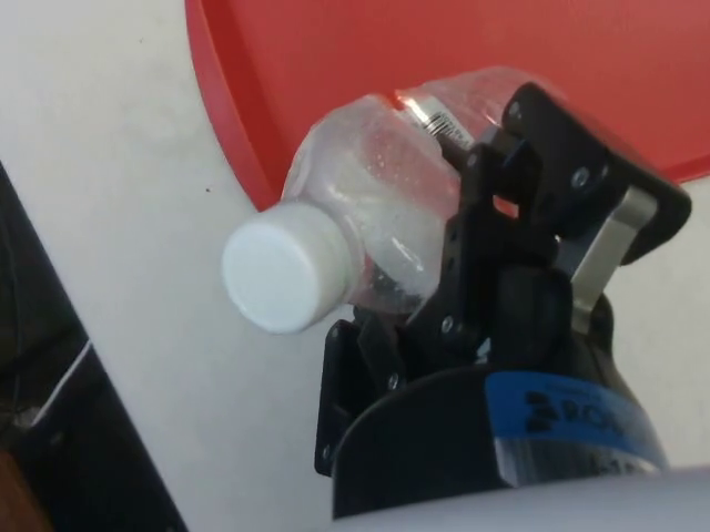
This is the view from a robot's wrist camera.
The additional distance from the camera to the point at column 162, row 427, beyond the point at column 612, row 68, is 182 mm.
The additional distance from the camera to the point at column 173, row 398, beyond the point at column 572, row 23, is 171 mm.
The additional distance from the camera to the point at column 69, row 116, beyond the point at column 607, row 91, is 90 mm.
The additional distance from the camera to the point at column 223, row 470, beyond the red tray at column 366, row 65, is 151 mm.
